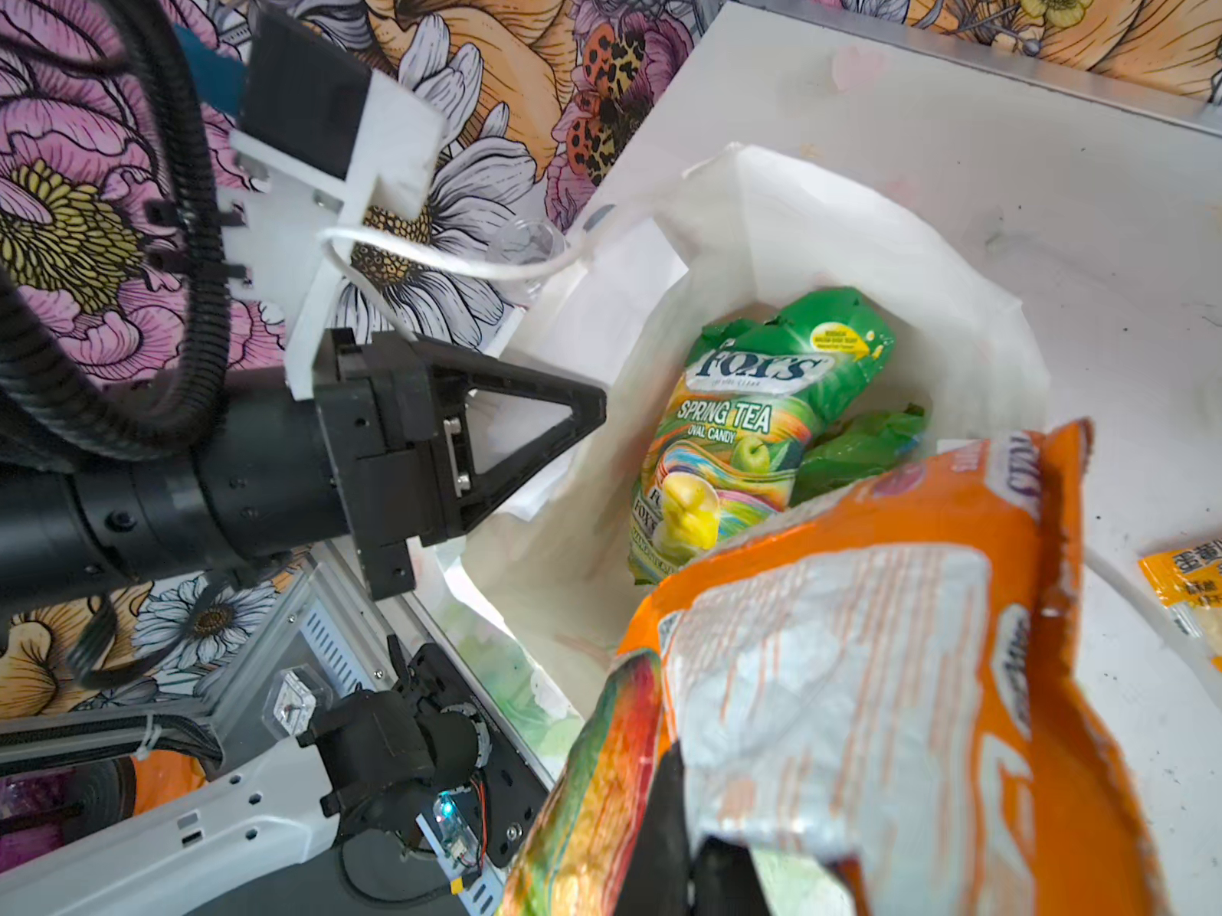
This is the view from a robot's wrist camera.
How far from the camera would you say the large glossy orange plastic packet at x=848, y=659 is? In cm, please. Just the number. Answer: 7.6
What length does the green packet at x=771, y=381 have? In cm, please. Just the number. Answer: 15.1
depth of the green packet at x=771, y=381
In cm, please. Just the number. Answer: 21.5
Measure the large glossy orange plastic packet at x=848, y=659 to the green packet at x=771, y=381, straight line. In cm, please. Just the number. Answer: 15.3
